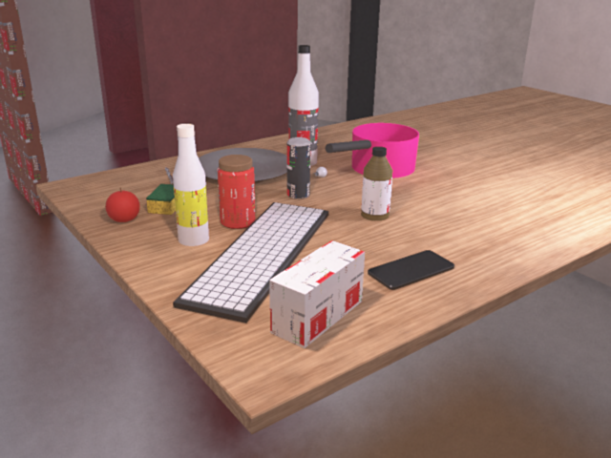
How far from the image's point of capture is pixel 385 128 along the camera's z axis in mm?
1651

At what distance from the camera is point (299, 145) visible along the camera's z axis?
134.9 cm

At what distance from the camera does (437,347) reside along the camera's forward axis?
205.0cm

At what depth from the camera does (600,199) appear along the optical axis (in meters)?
1.432

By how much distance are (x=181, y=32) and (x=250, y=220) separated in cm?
124.9

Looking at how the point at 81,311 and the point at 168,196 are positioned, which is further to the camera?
the point at 81,311

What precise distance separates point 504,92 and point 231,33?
42.74 inches

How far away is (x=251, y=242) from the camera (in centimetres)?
117.4

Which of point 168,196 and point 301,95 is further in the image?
point 301,95

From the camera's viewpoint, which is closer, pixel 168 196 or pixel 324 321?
pixel 324 321

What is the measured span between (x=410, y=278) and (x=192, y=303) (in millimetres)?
380

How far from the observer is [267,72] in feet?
8.285

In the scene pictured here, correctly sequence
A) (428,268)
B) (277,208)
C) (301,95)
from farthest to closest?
(301,95)
(277,208)
(428,268)

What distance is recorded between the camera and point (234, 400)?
80.6 cm

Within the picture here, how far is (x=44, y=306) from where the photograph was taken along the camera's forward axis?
2241 mm

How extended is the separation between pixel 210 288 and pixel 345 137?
3.083ft

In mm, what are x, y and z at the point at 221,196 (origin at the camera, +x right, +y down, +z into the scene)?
(-168, -66, 1239)

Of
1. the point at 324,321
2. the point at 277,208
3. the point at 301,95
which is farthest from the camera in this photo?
the point at 301,95

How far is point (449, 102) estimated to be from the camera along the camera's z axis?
224.1cm

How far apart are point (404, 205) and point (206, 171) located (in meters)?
0.502

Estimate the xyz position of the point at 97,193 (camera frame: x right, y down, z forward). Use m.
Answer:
(-0.483, -0.083, 1.428)

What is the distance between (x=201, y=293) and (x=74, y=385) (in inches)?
41.86

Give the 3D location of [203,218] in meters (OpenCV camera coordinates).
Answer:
(-0.196, -0.021, 1.184)
